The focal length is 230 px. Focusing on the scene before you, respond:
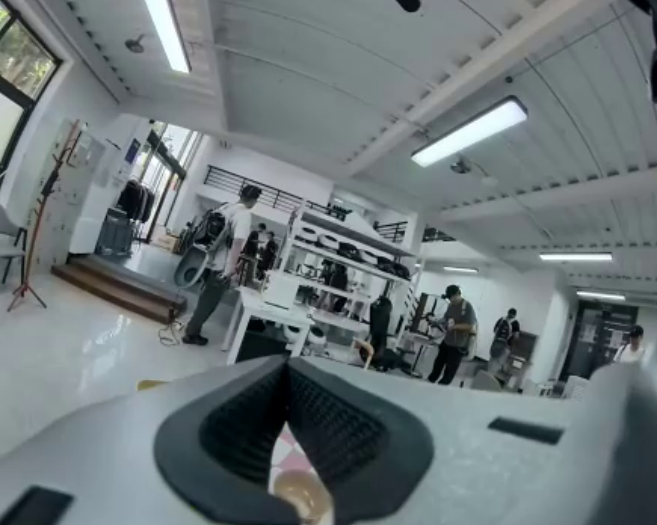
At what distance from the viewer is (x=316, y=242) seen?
295.0 centimetres

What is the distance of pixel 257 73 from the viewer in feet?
5.936

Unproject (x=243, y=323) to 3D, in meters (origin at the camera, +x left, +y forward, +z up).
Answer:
(0.622, 1.600, -0.468)

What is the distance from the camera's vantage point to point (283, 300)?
1921mm

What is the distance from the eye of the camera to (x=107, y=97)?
1827mm

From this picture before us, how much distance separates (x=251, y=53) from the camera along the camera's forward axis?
1540mm

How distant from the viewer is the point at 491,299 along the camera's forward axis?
5.561m

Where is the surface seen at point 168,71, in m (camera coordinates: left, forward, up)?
(1.825, 1.771, 2.321)

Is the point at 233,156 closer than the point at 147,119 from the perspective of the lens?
No

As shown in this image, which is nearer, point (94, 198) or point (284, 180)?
point (94, 198)

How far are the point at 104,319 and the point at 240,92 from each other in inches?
116.65

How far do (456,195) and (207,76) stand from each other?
3779 mm

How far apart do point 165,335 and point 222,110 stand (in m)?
2.738

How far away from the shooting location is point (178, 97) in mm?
2295

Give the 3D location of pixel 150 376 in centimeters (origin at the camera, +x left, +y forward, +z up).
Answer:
(131.3, 131.4, -90.7)

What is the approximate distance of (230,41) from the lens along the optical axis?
1.396m

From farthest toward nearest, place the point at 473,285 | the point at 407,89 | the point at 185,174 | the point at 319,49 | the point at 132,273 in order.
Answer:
the point at 473,285 → the point at 185,174 → the point at 132,273 → the point at 407,89 → the point at 319,49

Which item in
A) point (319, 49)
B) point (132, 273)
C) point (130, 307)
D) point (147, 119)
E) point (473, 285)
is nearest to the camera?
point (319, 49)

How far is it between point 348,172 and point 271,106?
1540mm

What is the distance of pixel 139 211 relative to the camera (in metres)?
3.609

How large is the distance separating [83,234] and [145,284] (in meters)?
1.251

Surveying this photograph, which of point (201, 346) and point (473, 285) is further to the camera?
point (473, 285)

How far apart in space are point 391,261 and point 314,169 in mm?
1815
